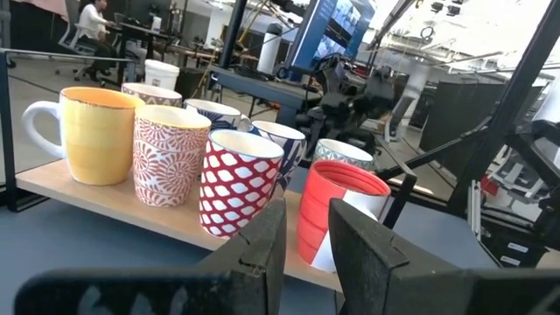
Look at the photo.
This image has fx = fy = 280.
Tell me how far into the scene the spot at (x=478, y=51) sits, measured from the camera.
It's roughly 3478 mm from the lens.

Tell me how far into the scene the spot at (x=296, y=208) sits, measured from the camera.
It's roughly 416 mm from the lens.

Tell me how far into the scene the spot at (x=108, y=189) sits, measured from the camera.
It's roughly 335 mm from the lens.

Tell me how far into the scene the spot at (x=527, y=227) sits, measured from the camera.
It's roughly 810 mm from the lens.

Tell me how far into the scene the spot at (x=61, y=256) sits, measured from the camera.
It's roughly 281 mm from the lens.

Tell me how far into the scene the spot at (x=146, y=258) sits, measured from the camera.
It's roughly 307 mm from the lens.

